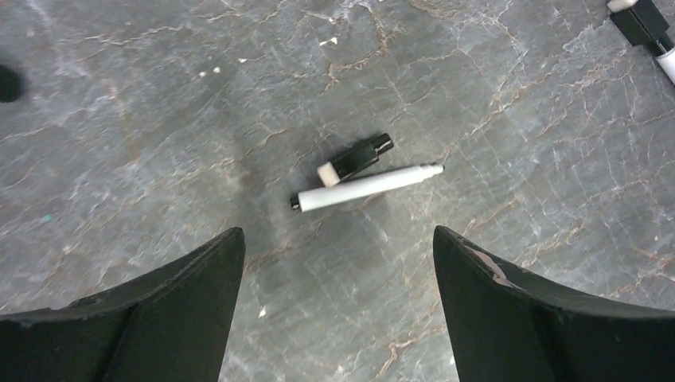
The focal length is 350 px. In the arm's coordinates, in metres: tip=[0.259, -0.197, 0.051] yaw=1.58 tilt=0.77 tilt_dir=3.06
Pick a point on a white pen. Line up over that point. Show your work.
White pen: at (313, 199)
Going straight down, the gripper lands at: (332, 218)
Offset right in the image: about -0.010 m
Offset up in the image: about 0.011 m
Image right, in the arm's axes = (cos(yaw), sin(yaw)) = (cos(1.58), sin(1.58)) = (-0.009, 1.000)
Image up, in the arm's axes = (-sin(yaw), cos(yaw)) = (-1.000, -0.009)
Move = offset right * image right + offset up * image up = -0.010 * (-0.009, 1.000) + 0.011 * (-1.000, -0.009) = (-0.011, -0.010) m
Target = tip + move = (0.259, -0.197) + (-0.011, -0.010) = (0.248, -0.207) m
Distance to move = sqrt((-0.011)^2 + (-0.010)^2) = 0.015 m
Already lined up (within 0.02 m)? 0.015 < 0.02, so yes
